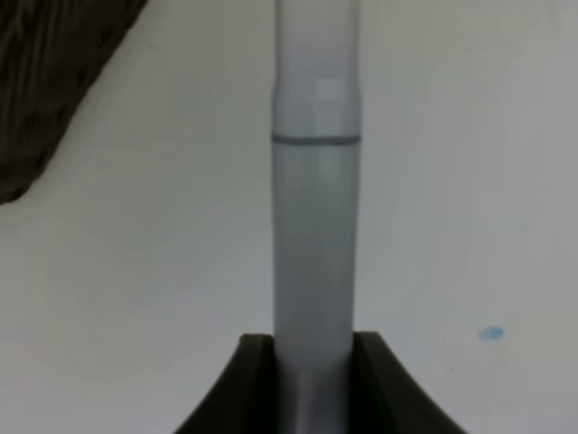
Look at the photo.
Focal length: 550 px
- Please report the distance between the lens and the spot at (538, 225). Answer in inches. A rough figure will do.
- That's 10 in.
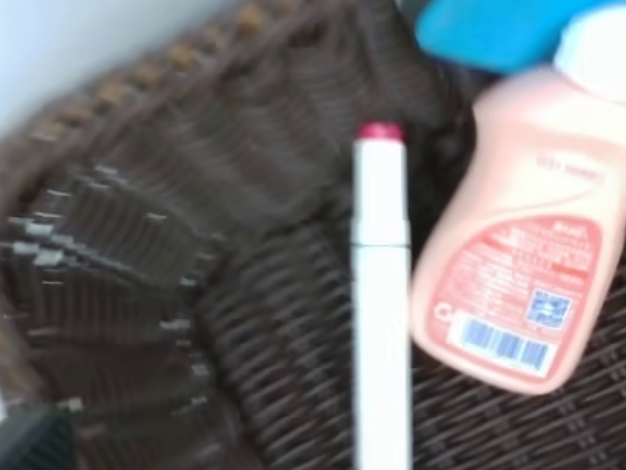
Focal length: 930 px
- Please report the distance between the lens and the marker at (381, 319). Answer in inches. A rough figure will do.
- That's 11 in.
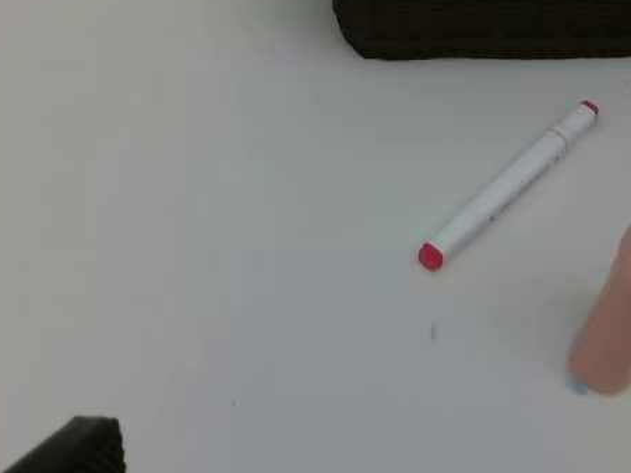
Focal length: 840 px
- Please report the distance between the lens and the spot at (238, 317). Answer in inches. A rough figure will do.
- That's 17 in.
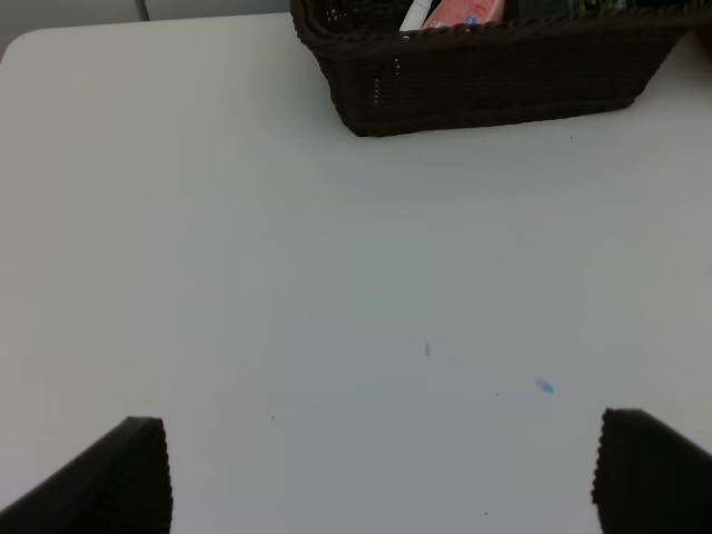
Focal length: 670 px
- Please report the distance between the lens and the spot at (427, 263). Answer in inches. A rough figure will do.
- That's 19 in.
